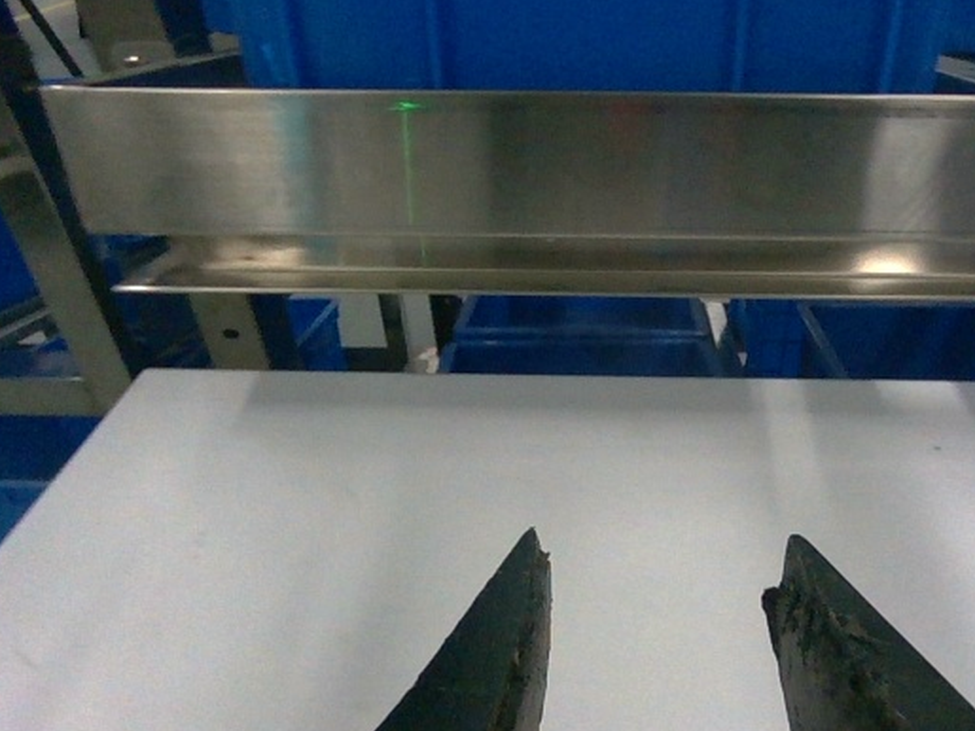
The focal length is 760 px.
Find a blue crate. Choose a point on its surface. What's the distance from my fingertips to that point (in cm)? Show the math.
Where the fingertips would meet: at (661, 560), depth ≈ 10.1 cm
Blue crate: at (498, 2), depth ≈ 33.7 cm
Forward = object depth - fingertip depth = 33.7 - 10.1 = 23.6 cm
Right of the fingertips ≈ -5.1 cm
Down from the fingertips ≈ -19.4 cm
Total distance = √(forward² + right² + down²) = √(23.6² + (-5.1)² + (-19.4)²) = 31.0 cm
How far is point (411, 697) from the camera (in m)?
0.07
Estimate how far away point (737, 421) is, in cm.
44.8
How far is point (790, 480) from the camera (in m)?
0.41
